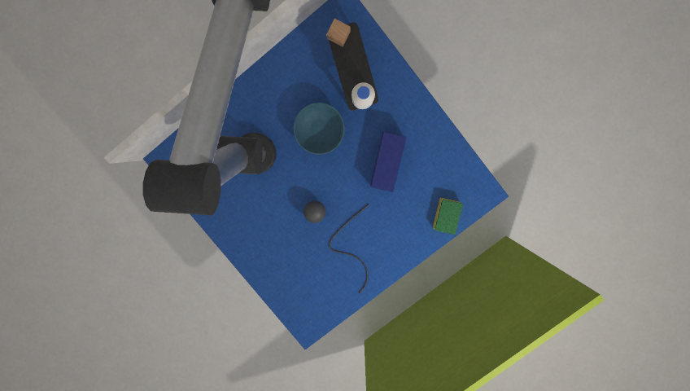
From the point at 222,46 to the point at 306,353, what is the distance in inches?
62.30

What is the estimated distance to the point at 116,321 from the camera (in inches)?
77.45

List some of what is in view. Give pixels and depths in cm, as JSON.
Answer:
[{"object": "sponge", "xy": [447, 216], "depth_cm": 121.4}, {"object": "bottle", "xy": [363, 95], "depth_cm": 98.5}, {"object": "bowl", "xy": [319, 129], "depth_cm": 122.6}]

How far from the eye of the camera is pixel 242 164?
3.185ft

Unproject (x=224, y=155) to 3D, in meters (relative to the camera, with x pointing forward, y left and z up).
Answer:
(0.877, 0.257, 0.084)

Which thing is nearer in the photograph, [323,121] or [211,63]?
[211,63]

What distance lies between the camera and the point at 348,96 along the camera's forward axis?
3.659 feet

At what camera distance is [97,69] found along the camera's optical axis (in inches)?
71.62

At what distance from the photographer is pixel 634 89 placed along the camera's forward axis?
1.771m

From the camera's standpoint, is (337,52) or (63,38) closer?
(337,52)

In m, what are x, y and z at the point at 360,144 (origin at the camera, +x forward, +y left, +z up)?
(1.232, -0.047, 0.152)

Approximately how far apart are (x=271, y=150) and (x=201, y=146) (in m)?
0.493

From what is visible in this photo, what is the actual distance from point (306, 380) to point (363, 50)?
1567mm

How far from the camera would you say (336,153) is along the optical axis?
4.060ft

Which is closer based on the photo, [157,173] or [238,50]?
[157,173]

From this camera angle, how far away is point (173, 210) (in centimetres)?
70.6

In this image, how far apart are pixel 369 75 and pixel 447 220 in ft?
1.547

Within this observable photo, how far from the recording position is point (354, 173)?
124.4 cm
